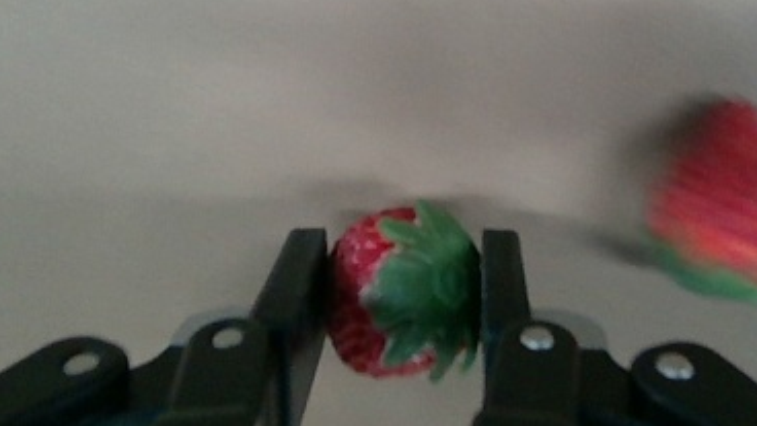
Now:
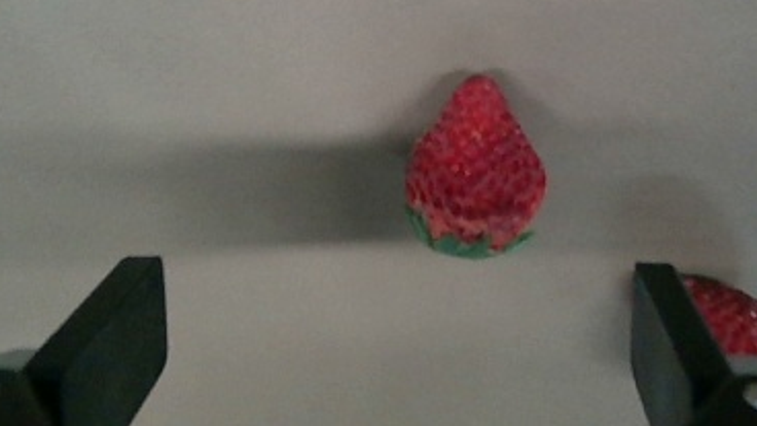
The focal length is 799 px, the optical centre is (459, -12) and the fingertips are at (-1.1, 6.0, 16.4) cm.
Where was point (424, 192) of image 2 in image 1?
[687, 209]
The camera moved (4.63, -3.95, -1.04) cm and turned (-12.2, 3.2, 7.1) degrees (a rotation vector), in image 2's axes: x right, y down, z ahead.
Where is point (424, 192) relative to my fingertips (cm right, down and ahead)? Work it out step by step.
Same point in image 1: (687, 209)
Lens distortion: small
Without the rotation = (687, 209) rotated by (12.2, -3.2, -7.1) degrees = (647, 7)
Disparity in x = 647 - 424 = 223 px
Pixels from centre = 647 - 459 = 188 px
Depth = (focal length * move right - pixels from centre * move ahead) / disparity = (799 * 4.63 - 188 * (-1.04)) / 223 = (3699.37 - (-195.52)) / 223 = 3894.89 / 223 = 17.5 cm
Right of the camera = (x - centre x) * depth / focal length = (424 - 459) * 17.5 / 799 = -0.8 cm
Down from the camera = (y - centre y) * depth / focal length = (192 - (-12)) * 17.5 / 799 = 4.5 cm
Offset = (right, down, depth) - fingertips = (-0.8, 4.5, 17.5) - (-1.1, 6.0, 16.4) = (0.3, -1.5, 1.1) cm
Between the fingers? maybe
